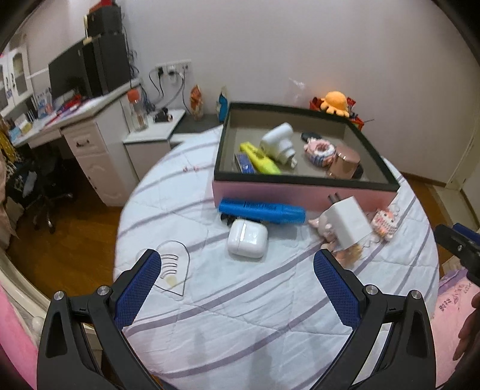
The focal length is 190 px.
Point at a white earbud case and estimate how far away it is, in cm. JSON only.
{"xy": [247, 241], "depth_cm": 19.3}
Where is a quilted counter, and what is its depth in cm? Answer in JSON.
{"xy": [240, 315], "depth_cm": 15.5}
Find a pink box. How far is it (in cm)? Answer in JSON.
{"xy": [300, 194], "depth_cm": 22.2}
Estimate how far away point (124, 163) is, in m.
0.96
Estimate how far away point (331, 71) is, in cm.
85.8
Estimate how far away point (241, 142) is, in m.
0.35
